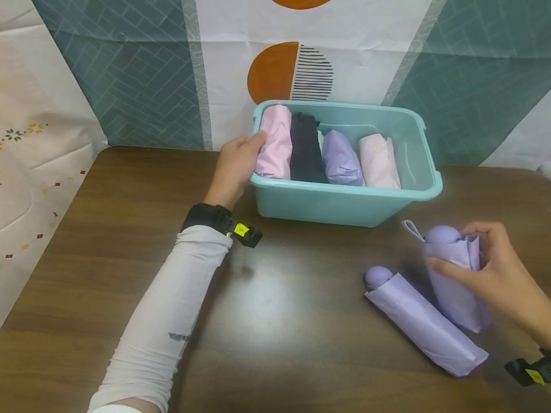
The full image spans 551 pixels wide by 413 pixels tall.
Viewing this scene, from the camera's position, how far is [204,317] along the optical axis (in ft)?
1.400

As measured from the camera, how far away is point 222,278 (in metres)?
0.464

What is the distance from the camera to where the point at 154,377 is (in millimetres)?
267

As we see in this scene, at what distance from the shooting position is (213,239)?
32.6 centimetres

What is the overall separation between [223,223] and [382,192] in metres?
0.240

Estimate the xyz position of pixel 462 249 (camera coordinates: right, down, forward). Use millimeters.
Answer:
(247, 64, 388)

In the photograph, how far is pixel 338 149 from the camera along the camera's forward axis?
0.455 m

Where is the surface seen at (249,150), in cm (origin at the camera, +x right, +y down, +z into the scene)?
(-3.7, -8.9, 38.9)

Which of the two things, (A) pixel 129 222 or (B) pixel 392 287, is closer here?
(B) pixel 392 287

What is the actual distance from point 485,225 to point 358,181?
17.4cm

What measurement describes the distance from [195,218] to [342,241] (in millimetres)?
296

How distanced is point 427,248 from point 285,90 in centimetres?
37.4

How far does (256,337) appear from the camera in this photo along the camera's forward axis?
415 millimetres

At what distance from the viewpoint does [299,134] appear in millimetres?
475

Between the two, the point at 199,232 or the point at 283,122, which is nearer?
the point at 199,232

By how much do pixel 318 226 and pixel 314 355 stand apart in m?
0.240

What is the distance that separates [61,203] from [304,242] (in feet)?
1.804

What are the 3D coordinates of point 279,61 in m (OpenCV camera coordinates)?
(0.006, -0.273, 0.463)

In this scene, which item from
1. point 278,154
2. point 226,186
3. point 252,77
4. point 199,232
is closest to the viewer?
point 199,232

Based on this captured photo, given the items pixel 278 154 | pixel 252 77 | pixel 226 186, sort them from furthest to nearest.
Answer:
1. pixel 252 77
2. pixel 278 154
3. pixel 226 186

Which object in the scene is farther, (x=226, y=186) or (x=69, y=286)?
(x=69, y=286)

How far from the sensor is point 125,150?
0.606 m

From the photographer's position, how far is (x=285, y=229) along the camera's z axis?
1.742ft
